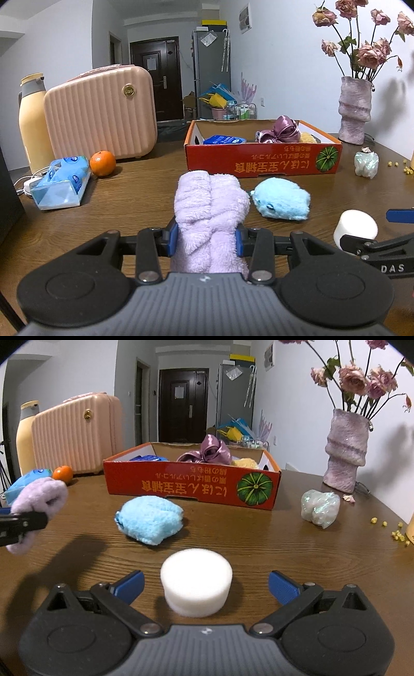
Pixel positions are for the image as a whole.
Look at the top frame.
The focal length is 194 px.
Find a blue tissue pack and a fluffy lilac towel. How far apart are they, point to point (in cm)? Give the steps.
Blue tissue pack: pixel (61, 179), depth ≈ 27.3 cm
Fluffy lilac towel: pixel (211, 207), depth ≈ 13.4 cm
Gap across the image ≈ 26.0 cm
Depth gap = 27.3 - 13.4 = 13.9 cm
Straight-line distance = √(gap across the image² + depth gap²) = √(26.0² + 13.9²) = 29.5 cm
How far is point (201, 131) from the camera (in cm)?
54.7
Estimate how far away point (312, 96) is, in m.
1.043
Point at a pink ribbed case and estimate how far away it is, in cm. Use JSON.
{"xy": [103, 113], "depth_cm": 40.0}
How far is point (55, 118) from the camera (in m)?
0.370
